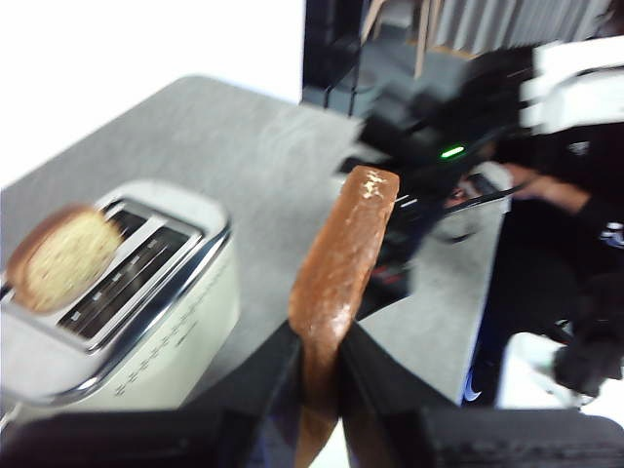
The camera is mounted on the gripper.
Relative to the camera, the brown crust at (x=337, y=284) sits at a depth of 10.8 centimeters.
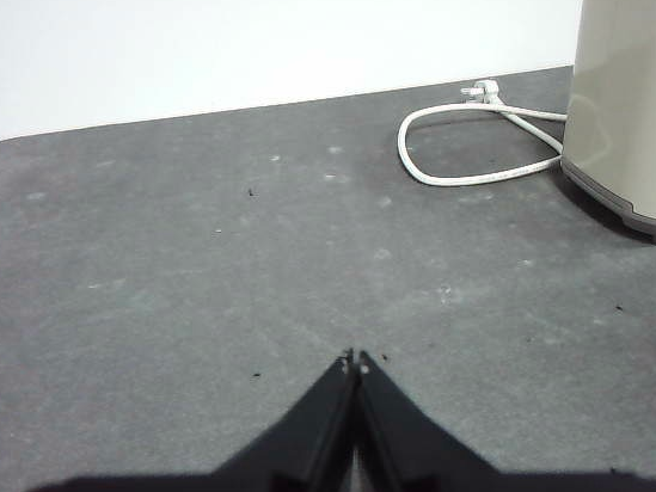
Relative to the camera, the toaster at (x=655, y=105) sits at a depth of 33.3 centimeters.
